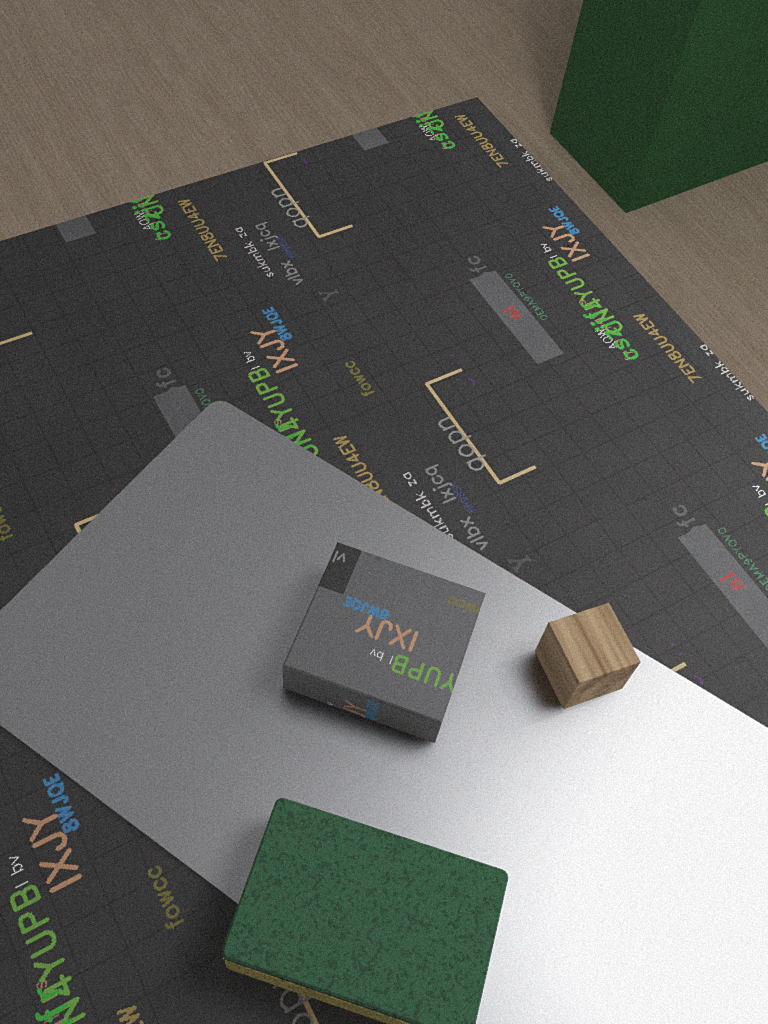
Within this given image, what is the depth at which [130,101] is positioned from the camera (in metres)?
2.046

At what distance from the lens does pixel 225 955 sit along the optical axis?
417mm

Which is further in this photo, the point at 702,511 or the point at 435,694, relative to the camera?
the point at 702,511

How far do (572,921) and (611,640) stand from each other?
0.130m

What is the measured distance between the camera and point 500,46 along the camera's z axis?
224.1 cm

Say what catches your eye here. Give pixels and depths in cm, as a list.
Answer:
- sponge (366, 919): 42.8 cm
- box (383, 641): 49.8 cm

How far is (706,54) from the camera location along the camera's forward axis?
1726mm

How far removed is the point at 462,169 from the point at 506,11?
5.983 ft

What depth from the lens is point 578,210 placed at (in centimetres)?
72.0

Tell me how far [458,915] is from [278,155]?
5.902ft

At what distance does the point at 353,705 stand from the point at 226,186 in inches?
15.36

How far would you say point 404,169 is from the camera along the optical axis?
729 mm

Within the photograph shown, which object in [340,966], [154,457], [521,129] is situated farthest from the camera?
[521,129]

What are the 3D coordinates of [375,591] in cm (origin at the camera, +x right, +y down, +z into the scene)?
(-0.4, 4.0, 51.3)

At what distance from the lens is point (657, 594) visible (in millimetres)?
558

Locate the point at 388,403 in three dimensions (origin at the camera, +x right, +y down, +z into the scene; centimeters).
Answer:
(0.3, -6.5, 61.5)

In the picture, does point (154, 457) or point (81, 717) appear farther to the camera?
point (154, 457)

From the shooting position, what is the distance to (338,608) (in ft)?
1.660
